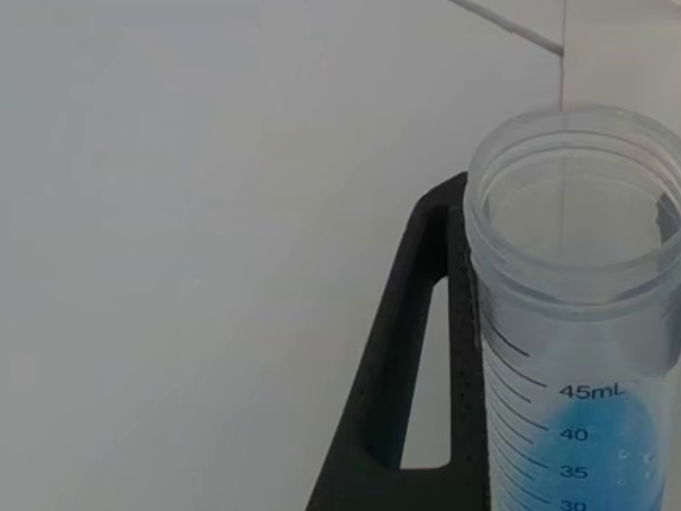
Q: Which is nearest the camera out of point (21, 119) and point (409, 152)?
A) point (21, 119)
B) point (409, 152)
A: A
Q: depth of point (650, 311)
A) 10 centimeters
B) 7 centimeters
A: A
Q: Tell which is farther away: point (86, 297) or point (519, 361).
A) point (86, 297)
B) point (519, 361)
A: A
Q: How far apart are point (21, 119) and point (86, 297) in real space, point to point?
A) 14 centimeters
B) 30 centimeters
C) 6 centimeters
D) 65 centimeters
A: C
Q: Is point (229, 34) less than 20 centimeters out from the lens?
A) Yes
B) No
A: B
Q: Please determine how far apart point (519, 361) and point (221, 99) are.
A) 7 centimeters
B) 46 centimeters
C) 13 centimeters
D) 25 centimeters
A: D
